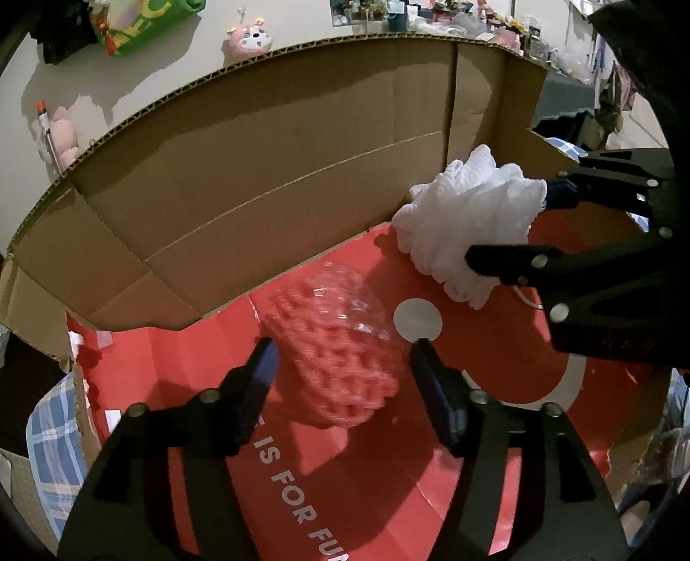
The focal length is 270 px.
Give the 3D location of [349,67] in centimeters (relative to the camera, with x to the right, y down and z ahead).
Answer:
(0.3, -9.8, 9.8)

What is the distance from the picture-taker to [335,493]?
107 mm

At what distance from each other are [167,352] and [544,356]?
0.832ft

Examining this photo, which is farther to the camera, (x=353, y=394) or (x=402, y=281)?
(x=402, y=281)

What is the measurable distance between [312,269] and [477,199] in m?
0.12

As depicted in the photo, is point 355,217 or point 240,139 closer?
point 240,139

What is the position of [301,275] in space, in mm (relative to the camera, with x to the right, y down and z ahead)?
(-29, 0, 183)

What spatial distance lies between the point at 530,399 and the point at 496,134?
20.8 cm

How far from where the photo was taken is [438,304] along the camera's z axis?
164 mm

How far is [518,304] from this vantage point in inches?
6.21

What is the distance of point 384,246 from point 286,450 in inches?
5.91

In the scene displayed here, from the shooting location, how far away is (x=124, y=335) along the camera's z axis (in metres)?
0.13

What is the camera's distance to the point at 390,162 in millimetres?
159

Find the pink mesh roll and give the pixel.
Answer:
(331, 349)

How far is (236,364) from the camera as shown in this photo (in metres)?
0.15

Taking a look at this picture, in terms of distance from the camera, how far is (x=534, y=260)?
3.50 inches

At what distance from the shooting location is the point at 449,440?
0.208 feet

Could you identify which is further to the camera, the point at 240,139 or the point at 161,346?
the point at 161,346
